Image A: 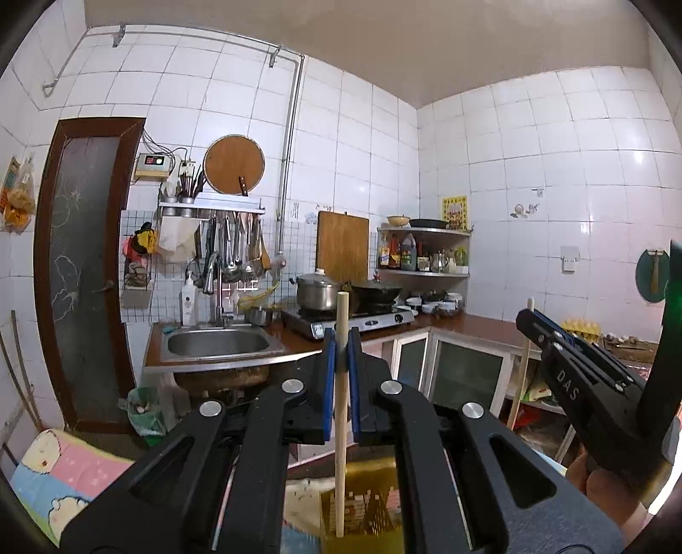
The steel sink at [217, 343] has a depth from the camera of 1.0 m.
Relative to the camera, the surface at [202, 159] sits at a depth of 1.2 m.
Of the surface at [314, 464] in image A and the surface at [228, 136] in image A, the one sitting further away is the surface at [228, 136] in image A.
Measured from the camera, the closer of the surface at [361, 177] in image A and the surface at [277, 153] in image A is the surface at [277, 153] in image A.
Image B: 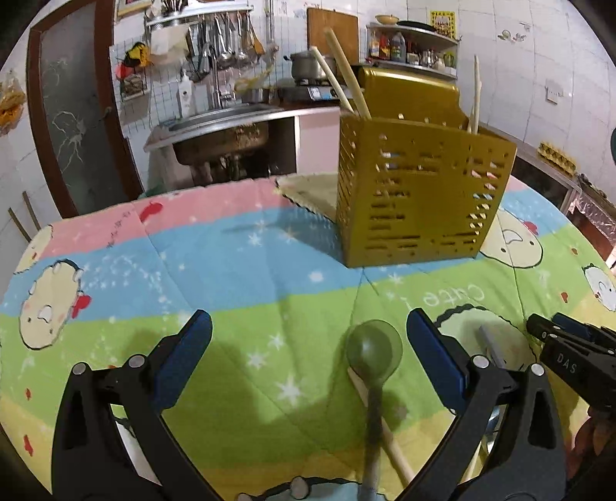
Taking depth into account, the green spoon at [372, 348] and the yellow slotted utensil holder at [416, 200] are 0.1 m apart.
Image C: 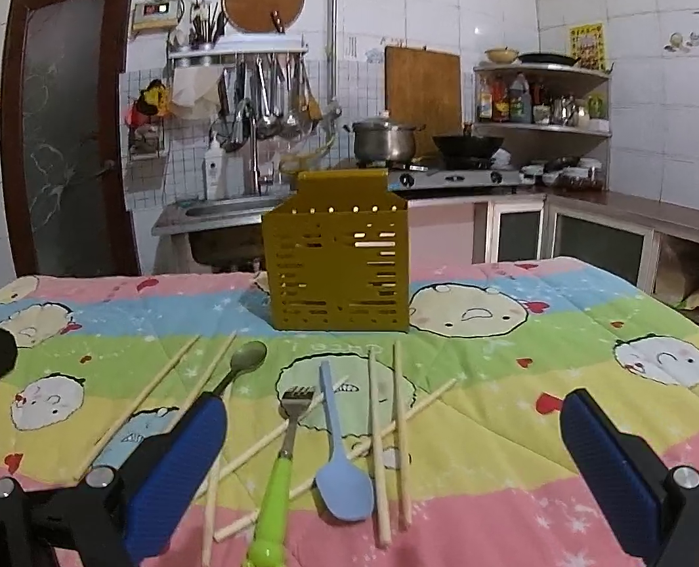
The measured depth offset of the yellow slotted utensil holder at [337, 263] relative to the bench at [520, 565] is 0.3 m.
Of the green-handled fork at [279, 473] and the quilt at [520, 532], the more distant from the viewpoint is the green-handled fork.
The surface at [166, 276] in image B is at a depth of 0.2 m.
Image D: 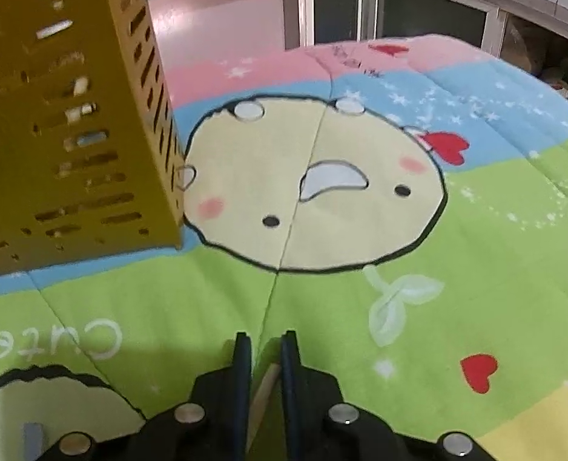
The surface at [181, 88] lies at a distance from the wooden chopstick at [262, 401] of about 0.2 m.
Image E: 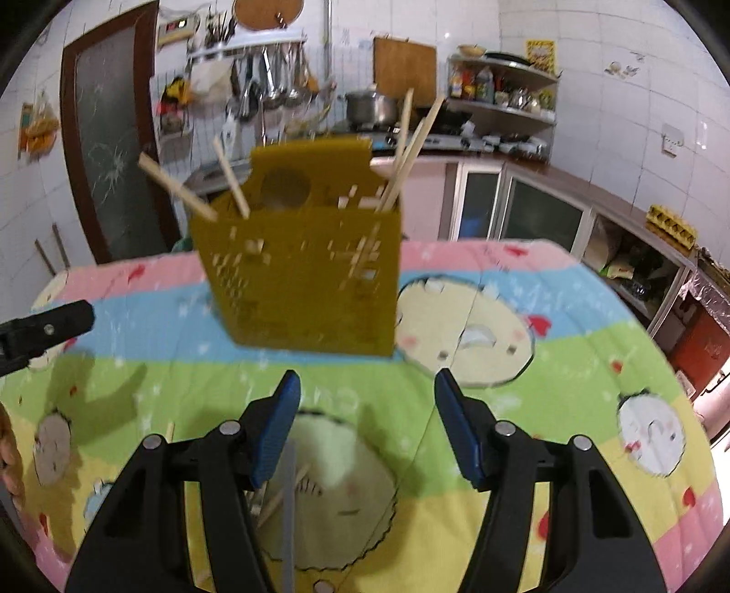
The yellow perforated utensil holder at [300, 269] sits 0.2 m from the camera.
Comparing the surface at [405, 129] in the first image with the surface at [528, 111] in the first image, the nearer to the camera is the surface at [528, 111] in the first image.
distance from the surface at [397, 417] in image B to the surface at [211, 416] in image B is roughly 0.1 m
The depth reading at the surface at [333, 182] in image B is 0.3 m.
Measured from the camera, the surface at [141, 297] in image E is 0.3 m away.
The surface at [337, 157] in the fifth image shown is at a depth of 0.2 m.
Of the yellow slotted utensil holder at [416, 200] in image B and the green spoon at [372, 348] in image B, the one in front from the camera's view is the green spoon.
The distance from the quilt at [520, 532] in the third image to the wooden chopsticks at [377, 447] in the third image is 0.1 m.
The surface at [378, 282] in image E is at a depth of 0.2 m.
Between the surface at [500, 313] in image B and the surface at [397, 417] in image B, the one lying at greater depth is the surface at [500, 313] in image B.
